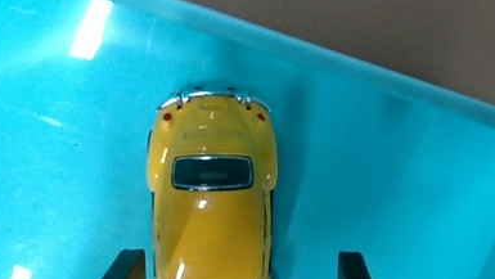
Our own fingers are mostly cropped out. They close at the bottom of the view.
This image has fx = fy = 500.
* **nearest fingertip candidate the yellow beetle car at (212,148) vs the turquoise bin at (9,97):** yellow beetle car
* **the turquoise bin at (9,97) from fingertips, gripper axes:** 0.088 m left, 0.056 m up, 0.025 m forward
